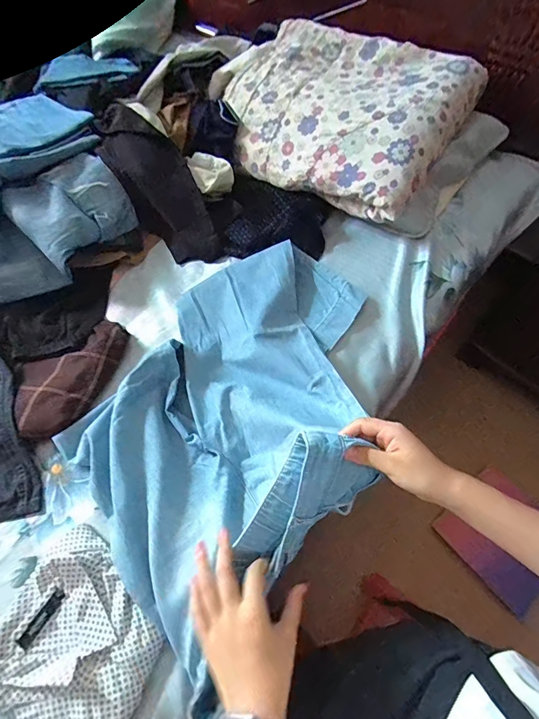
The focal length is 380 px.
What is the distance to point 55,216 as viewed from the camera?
719mm

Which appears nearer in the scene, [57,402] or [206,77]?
[57,402]

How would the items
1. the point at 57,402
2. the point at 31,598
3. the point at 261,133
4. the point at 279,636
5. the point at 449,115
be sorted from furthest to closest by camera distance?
1. the point at 261,133
2. the point at 449,115
3. the point at 57,402
4. the point at 31,598
5. the point at 279,636

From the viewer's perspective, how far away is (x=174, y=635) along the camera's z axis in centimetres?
47.5

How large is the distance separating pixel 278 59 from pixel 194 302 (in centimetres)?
60.6

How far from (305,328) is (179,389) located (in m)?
0.25

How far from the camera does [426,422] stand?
1471 millimetres

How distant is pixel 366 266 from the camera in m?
0.76

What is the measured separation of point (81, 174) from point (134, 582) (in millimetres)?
755

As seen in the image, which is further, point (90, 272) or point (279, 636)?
point (90, 272)

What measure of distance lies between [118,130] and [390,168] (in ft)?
1.88

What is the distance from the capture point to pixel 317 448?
0.38m

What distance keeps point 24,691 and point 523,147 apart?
1327mm

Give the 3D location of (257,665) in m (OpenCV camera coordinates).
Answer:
(-0.010, 0.272, 0.338)

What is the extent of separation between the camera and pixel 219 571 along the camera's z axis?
378 millimetres

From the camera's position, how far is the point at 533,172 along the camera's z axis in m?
0.86

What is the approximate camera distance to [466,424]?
4.559 feet

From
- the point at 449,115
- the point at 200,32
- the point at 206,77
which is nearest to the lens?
the point at 449,115

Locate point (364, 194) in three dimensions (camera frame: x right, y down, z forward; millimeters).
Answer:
(185, -320, 738)

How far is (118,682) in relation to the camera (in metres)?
0.45

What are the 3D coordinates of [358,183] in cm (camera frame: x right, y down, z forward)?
(17.2, -34.1, 73.9)

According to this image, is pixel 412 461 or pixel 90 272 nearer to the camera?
pixel 412 461

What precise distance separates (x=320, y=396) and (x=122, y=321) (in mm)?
418
